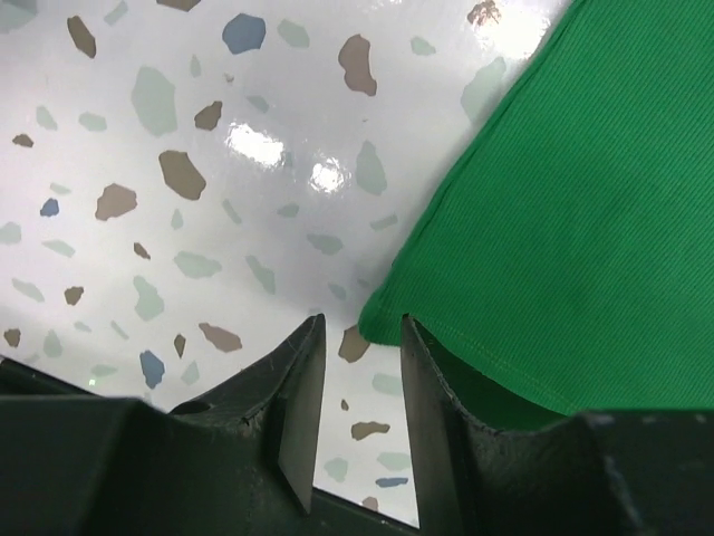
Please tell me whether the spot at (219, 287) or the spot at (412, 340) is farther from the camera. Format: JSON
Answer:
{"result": "spot at (219, 287)"}
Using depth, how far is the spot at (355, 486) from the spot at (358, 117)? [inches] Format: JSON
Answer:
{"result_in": 7}
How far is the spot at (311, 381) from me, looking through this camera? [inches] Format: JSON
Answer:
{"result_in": 4}
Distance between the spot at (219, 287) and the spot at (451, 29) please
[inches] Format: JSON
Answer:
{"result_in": 5}
